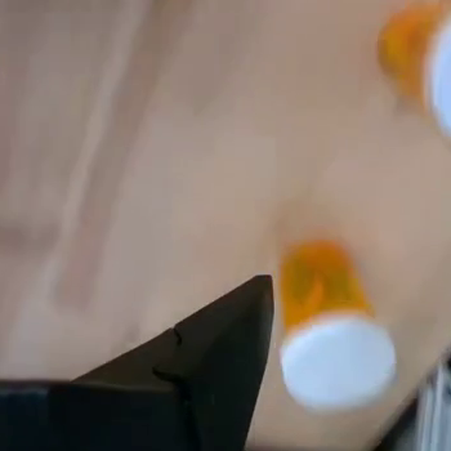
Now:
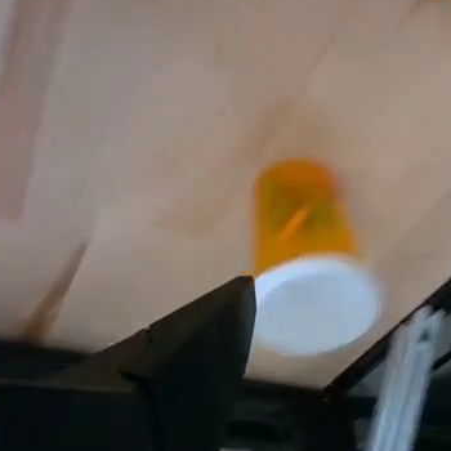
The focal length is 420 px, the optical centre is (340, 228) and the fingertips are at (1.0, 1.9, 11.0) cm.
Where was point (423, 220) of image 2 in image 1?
[426, 282]
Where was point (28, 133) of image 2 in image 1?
[101, 235]
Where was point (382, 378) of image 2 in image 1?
[414, 438]
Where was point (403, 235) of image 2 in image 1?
[412, 298]
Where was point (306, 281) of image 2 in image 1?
[328, 338]
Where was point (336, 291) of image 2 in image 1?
[354, 344]
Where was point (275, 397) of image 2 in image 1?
out of view
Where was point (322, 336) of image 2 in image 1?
[347, 386]
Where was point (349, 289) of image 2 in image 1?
[365, 341]
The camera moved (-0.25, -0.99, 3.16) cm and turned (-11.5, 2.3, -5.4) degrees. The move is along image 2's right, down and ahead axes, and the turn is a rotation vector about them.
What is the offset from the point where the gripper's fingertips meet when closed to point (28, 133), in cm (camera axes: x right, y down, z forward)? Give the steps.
Same point in image 1: (101, 235)
Lens distortion: small
Without the rotation = (101, 235) rotated by (11.5, -2.3, 5.4) degrees = (77, 124)
Parallax in x = 77 - 28 = 49 px
Pixels from centre = 77 - 340 = -263 px
Depth = (focal length · move right - pixels from centre · move ahead) / parallax = (420 · (-0.25) - (-263) · 3.16) / 49 = (-105 - (-831.08)) / 49 = 726.08 / 49 = 14.8 cm
Right of the camera = (x - centre x) · depth / focal length = (28 - 340) · 14.8 / 420 = -11.0 cm
Down from the camera = (y - centre y) · depth / focal length = (133 - 228) · 14.8 / 420 = -3.3 cm
From the fingertips = (right, down, depth) - fingertips = (-11.0, -3.3, 14.8) - (1.0, 1.9, 11.0) = (-12.0, -5.2, 3.8) cm
Between the fingers? no
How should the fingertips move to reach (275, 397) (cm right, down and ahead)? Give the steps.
Same point in image 1: out of view, so can't triangulate
Estimated depth ≈ 28.2 cm
Right of the camera ≈ -4.4 cm
Down from the camera ≈ 11.5 cm
From the fingertips = (right, down, depth) - fingertips = (-4.4, 11.5, 28.2) - (1.0, 1.9, 11.0) = (-5.4, 9.6, 17.2) cm
Between the fingers? no
